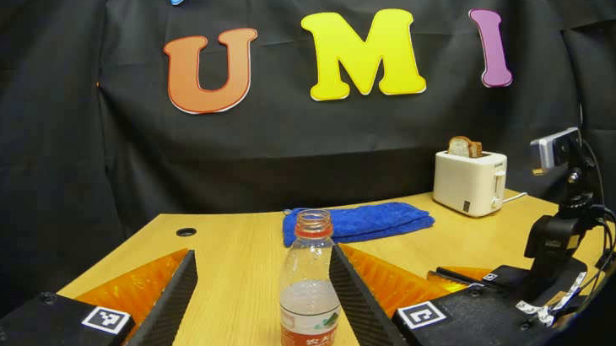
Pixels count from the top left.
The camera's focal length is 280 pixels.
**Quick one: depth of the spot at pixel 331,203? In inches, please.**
The camera is 28.8 in from the spot at pixel 331,203.

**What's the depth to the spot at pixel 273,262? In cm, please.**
45.5 cm or so.

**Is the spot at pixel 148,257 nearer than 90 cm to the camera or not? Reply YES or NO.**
YES

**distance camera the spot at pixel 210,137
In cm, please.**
Maybe 66.8 cm.

